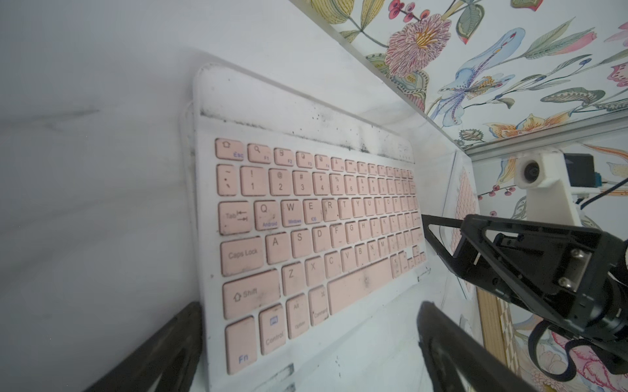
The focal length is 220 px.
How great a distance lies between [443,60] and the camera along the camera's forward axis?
32.3 cm

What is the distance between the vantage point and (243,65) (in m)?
0.132

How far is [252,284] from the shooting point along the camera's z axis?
10.8cm

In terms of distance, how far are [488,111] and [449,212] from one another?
0.260 meters

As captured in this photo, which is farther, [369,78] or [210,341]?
[369,78]

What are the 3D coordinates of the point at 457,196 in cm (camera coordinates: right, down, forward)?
(27.1, 0.9, 40.7)

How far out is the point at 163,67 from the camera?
0.102 m

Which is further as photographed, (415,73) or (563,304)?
(415,73)

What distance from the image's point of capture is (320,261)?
14.0 centimetres

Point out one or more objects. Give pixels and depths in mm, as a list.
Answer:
- pink keypad (316, 230): 142 mm

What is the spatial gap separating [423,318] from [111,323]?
0.118 m

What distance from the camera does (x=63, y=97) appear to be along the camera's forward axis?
7.8 cm

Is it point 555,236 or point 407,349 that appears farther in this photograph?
point 407,349

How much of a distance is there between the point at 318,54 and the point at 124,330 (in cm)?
20.2

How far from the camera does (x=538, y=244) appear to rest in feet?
0.541

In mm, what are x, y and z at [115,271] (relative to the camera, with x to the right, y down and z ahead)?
(-72, 28, 81)

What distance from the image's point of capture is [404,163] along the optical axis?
266mm

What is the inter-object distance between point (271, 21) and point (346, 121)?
0.296 feet
